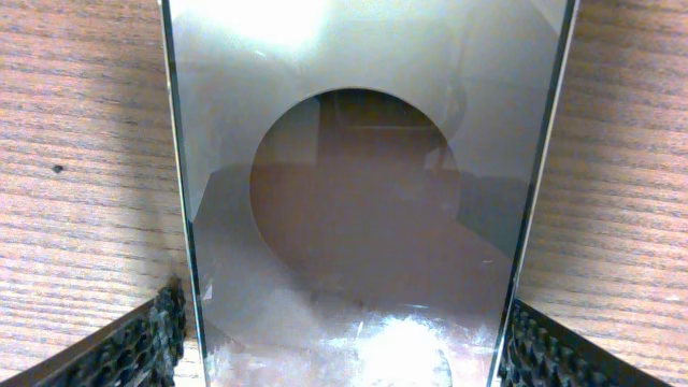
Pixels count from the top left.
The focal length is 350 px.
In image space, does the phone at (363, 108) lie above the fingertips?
yes
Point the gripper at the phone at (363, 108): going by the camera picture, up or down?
up
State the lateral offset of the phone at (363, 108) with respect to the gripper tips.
right by 5 mm
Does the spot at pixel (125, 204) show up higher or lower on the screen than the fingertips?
higher
